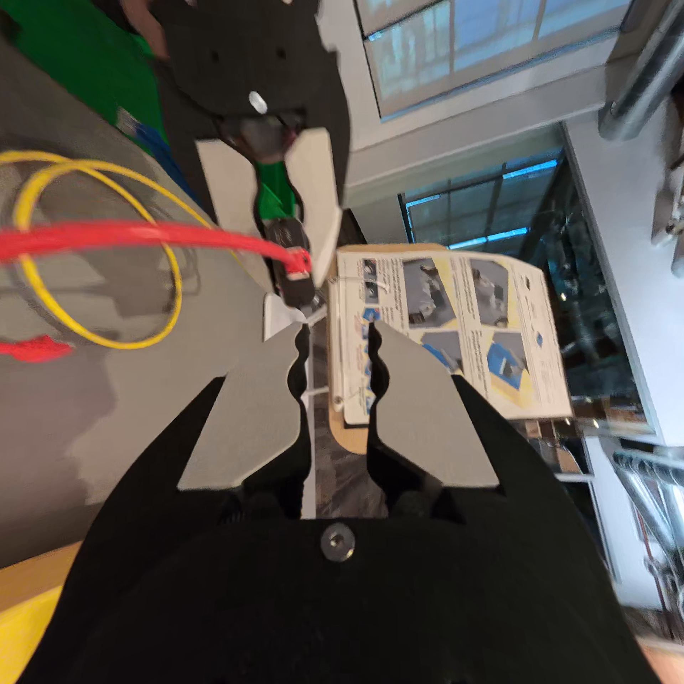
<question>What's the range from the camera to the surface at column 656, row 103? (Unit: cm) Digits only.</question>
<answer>220.9</answer>
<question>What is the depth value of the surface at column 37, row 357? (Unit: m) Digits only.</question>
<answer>0.210</answer>
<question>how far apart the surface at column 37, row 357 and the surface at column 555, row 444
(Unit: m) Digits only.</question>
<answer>4.936</answer>
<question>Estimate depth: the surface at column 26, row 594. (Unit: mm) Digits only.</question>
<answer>140</answer>
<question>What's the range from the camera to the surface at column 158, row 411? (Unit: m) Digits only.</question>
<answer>0.307</answer>
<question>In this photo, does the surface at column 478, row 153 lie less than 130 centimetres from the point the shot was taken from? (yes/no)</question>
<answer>No.</answer>
